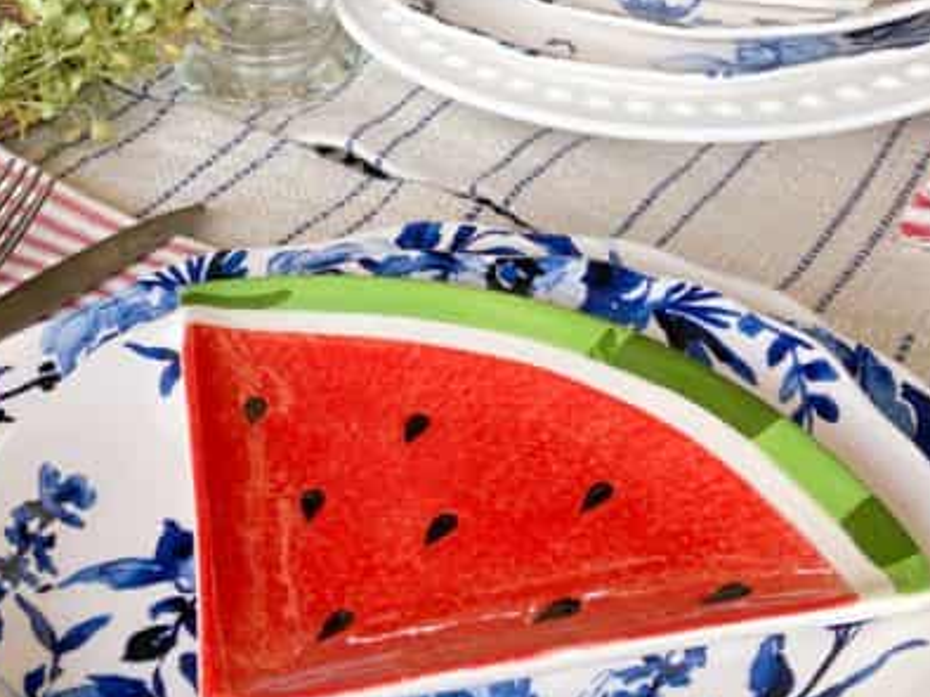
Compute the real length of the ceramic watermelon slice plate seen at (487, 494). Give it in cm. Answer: About 18.6cm.
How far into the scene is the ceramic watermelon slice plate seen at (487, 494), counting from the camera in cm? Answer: About 70.5cm.
